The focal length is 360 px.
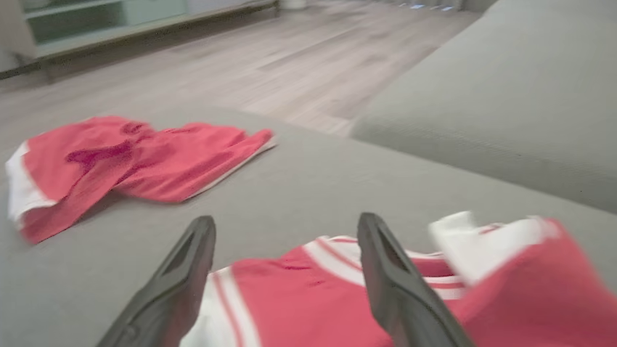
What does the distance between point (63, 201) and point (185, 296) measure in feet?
0.975

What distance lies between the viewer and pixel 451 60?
2.525 ft

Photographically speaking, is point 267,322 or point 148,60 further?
point 148,60

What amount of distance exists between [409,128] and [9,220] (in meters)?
0.527

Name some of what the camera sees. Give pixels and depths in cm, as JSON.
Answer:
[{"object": "shirt", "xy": [542, 343], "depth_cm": 17.5}]

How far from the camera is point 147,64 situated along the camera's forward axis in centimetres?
202.2

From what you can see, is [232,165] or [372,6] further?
[372,6]

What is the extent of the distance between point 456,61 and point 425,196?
1.677ft

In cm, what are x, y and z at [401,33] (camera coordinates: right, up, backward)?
(63.5, 96.4, -257.3)

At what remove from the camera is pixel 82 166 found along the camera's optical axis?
324 mm

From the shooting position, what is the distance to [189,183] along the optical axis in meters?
0.334

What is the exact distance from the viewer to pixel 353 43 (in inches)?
92.33

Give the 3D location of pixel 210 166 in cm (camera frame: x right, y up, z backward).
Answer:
(-10.1, 0.7, -36.2)

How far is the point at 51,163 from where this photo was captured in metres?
0.343

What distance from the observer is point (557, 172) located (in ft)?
1.581

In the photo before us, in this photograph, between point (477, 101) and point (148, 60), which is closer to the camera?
point (477, 101)

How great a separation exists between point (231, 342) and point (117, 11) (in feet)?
7.616

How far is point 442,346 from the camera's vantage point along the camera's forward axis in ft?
0.212
